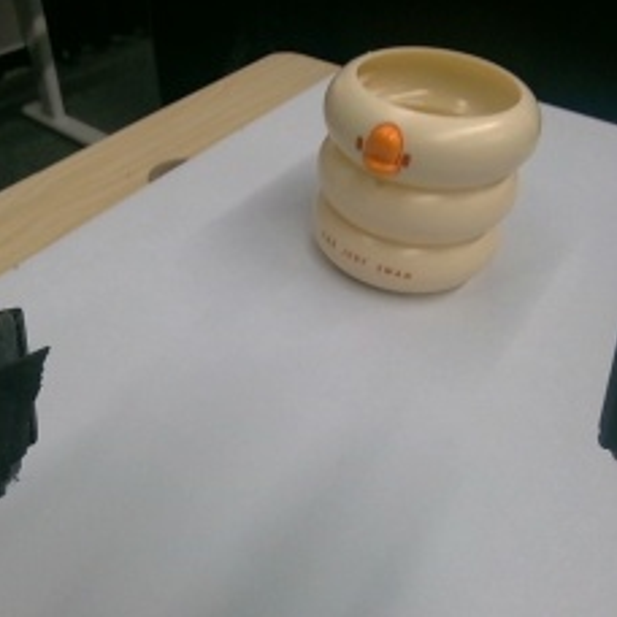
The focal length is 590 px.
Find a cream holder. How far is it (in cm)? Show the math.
Position in the image: (401, 115)
Opposite edges: (326, 117), (539, 117)
Size in the image = 539 − 326 = 213 px
Physical size ≈ 9.6 cm
Distance = focal length × physical size ÷ size in the image = 590 × 9.6 ÷ 213 = 26.6 cm
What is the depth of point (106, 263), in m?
0.32
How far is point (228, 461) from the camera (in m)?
0.23
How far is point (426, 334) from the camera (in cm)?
28.9
